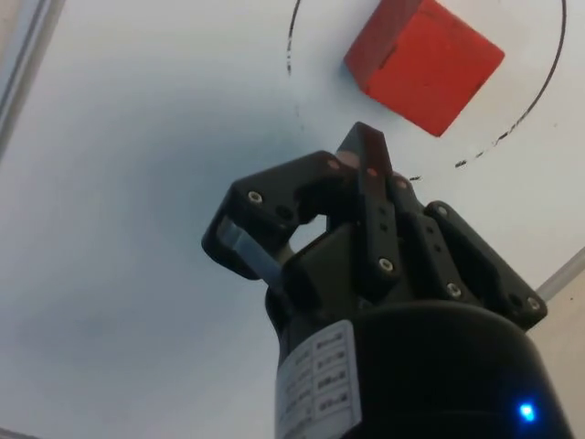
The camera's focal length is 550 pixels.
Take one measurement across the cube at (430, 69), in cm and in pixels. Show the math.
Actual size: about 6.8 cm
Opposite edges: (366, 22), (471, 99)
Size in pixels = sqrt((471 - 366)^2 + (99 - 22)^2) = 130 px
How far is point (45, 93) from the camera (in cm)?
30.0
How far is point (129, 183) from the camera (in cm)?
33.7
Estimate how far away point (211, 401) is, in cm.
46.6
